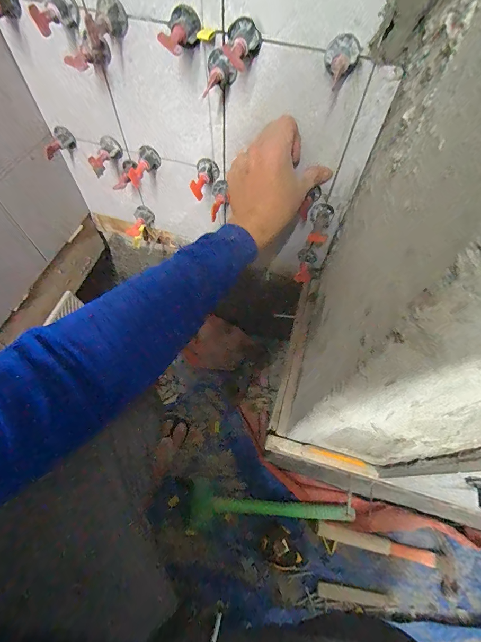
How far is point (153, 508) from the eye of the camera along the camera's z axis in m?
0.68

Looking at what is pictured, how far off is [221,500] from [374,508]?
339mm

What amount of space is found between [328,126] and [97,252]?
0.52m

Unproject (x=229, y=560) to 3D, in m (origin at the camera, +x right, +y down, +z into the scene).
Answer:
(-0.023, 0.504, 0.632)

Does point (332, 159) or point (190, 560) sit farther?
point (190, 560)

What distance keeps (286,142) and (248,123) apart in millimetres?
76

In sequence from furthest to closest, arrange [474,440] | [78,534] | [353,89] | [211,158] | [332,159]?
[78,534] → [211,158] → [332,159] → [353,89] → [474,440]

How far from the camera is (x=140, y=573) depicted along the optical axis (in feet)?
1.99

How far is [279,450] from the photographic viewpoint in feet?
1.30

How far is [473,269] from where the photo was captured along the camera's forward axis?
0.332ft

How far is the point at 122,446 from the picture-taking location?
2.361 ft

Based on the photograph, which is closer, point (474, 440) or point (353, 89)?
point (474, 440)

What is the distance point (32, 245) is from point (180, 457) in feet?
1.81

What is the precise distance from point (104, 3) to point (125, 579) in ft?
2.92

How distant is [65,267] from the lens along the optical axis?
584mm

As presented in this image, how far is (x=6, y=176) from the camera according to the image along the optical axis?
456mm

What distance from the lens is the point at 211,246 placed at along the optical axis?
1.051 ft

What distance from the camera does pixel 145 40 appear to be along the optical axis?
1.055 ft

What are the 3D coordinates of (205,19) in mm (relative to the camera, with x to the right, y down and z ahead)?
(-34, -293, 292)

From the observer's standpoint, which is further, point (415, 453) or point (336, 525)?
point (336, 525)

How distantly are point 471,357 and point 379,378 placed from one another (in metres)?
0.05

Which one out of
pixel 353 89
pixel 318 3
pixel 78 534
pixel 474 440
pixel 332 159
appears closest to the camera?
pixel 474 440

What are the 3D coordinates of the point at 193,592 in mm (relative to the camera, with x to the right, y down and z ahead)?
(-94, 541, 598)
